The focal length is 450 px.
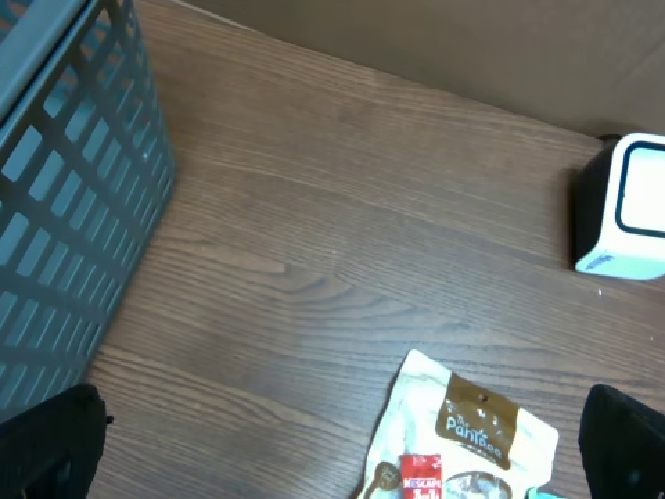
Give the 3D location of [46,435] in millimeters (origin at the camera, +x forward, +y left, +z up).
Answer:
(76, 48, -31)

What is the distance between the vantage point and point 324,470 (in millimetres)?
385

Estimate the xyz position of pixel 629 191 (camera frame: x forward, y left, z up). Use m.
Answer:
(0.404, -0.271, 0.052)

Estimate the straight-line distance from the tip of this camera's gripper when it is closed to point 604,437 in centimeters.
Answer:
5.2

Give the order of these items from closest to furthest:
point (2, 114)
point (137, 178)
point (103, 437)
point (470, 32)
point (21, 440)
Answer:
1. point (21, 440)
2. point (103, 437)
3. point (2, 114)
4. point (137, 178)
5. point (470, 32)

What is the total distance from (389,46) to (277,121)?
150mm

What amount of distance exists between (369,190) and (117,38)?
27.5cm

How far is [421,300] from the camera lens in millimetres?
437

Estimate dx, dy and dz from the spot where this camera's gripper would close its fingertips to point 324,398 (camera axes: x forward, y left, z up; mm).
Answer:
(308, 7, -100)

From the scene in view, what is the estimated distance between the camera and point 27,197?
22.0cm

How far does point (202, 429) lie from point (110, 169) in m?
0.231

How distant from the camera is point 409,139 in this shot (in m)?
0.491

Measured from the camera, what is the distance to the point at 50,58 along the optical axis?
184mm

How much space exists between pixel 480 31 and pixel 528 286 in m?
0.258

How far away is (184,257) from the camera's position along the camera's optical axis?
434 mm

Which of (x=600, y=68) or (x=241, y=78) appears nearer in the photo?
(x=600, y=68)

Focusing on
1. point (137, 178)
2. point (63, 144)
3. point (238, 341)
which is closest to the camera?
point (63, 144)

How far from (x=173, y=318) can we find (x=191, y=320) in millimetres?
17

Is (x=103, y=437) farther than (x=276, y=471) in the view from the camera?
No

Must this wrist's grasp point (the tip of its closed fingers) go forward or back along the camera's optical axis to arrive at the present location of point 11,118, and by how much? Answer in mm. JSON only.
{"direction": "forward", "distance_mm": 78}

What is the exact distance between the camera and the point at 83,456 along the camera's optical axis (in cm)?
8.7

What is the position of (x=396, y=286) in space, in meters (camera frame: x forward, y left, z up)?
(0.439, -0.063, -0.036)

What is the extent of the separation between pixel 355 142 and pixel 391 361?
0.759ft

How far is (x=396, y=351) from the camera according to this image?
0.420m

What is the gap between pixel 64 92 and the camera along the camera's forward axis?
22.3cm

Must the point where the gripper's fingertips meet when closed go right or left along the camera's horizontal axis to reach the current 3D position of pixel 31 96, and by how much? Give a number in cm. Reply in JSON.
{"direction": "left", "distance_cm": 12.0}
